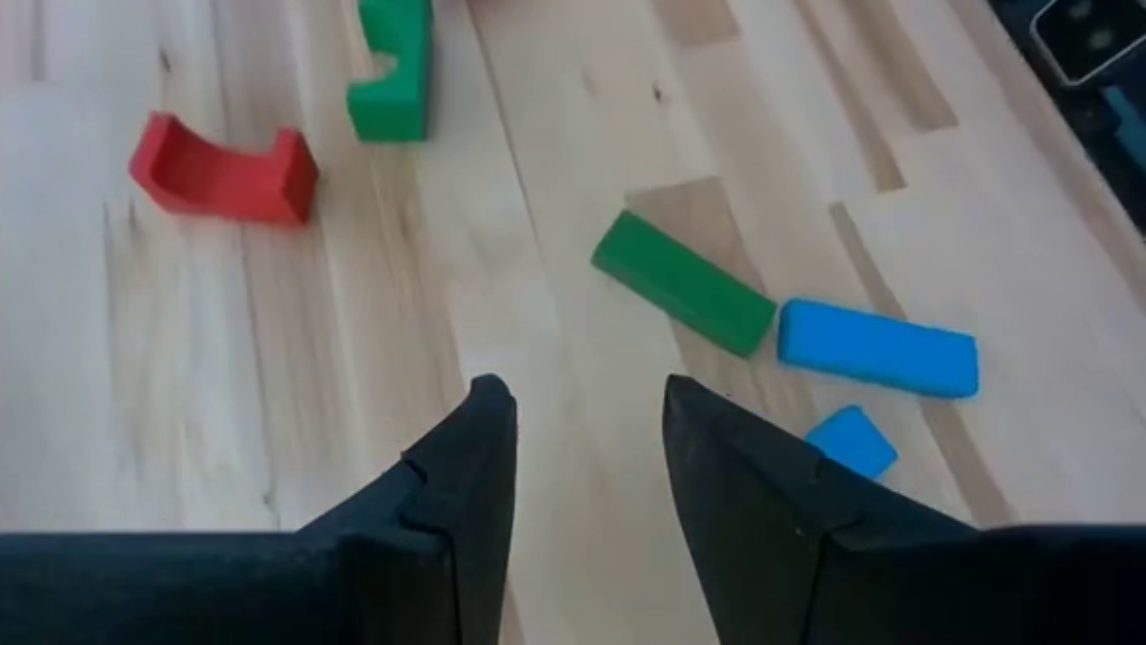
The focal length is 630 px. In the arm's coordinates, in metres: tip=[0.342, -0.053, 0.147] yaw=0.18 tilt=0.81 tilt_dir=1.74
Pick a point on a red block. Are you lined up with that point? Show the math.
Red block: pixel (202, 179)
Spot straight below the gripper: (555, 519)
Error right in the picture ≈ -0.144 m
Error up in the picture ≈ 0.129 m
Picture right, in the arm's axes = (cos(yaw), sin(yaw)) = (cos(0.18), sin(0.18)) = (0.984, 0.179)
Picture up, in the arm's axes = (-sin(yaw), cos(yaw)) = (-0.179, 0.984)
Move = error right * picture right + error up * picture up = -0.144 * (0.984, 0.179) + 0.129 * (-0.179, 0.984) = (-0.165, 0.101) m
Goal = tip + move = (0.342, -0.053) + (-0.165, 0.101) = (0.177, 0.048) m
Distance to move = sqrt((-0.165)^2 + 0.101^2) = 0.193 m
Lined up (within 0.02 m)? 0.193 >= 0.02, so no
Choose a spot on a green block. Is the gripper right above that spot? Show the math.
Green block: pixel (725, 311)
Spot straight below the gripper: (555, 519)
Error right in the picture ≈ 0.068 m
Error up in the picture ≈ 0.076 m
Picture right, in the arm's axes = (cos(yaw), sin(yaw)) = (cos(0.18), sin(0.18)) = (0.984, 0.179)
Picture up, in the arm's axes = (-sin(yaw), cos(yaw)) = (-0.179, 0.984)
Move = error right * picture right + error up * picture up = 0.068 * (0.984, 0.179) + 0.076 * (-0.179, 0.984) = (0.053, 0.087) m
Goal = tip + move = (0.342, -0.053) + (0.053, 0.087) = (0.395, 0.034) m
Distance to move = sqrt(0.053^2 + 0.087^2) = 0.102 m
Lined up (within 0.02 m)? 0.102 >= 0.02, so no
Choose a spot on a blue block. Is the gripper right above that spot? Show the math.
Blue block: pixel (867, 346)
Spot straight below the gripper: (555, 519)
Error right in the picture ≈ 0.123 m
Error up in the picture ≈ 0.062 m
Picture right, in the arm's axes = (cos(yaw), sin(yaw)) = (cos(0.18), sin(0.18)) = (0.984, 0.179)
Picture up, in the arm's axes = (-sin(yaw), cos(yaw)) = (-0.179, 0.984)
Move = error right * picture right + error up * picture up = 0.123 * (0.984, 0.179) + 0.062 * (-0.179, 0.984) = (0.110, 0.083) m
Goal = tip + move = (0.342, -0.053) + (0.110, 0.083) = (0.452, 0.030) m
Distance to move = sqrt(0.110^2 + 0.083^2) = 0.138 m
Lined up (within 0.02 m)? 0.138 >= 0.02, so no
